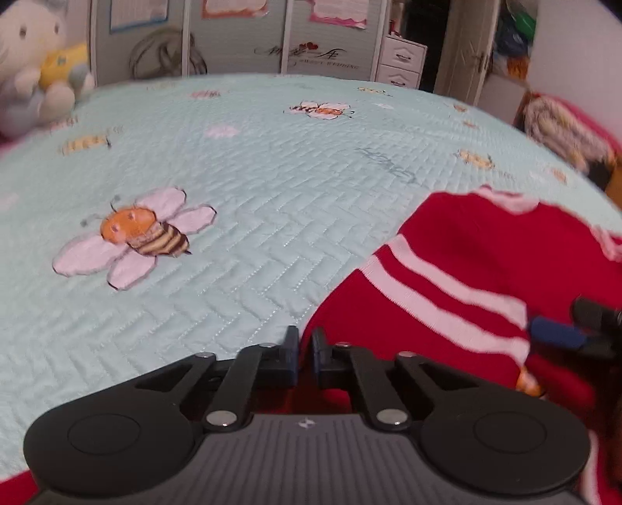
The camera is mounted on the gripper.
(1) Estimate the camera's range to the printed bee near column 143, row 233.
1: 6 cm 2: 11 cm 3: 21 cm
Solution: 3
(2) Does point column 282, row 329 or the red sweater near column 486, row 272 sit farther from the camera?
1: point column 282, row 329 2: the red sweater near column 486, row 272
Solution: 2
(3) Tell me the distance from the viewpoint to point column 381, row 46.
1: 593 cm 2: 253 cm 3: 165 cm 4: 387 cm
Solution: 3
(4) Is point column 390, row 321 nearer to the camera than point column 117, row 228, or the other way round?
1: point column 117, row 228 2: point column 390, row 321
Solution: 2
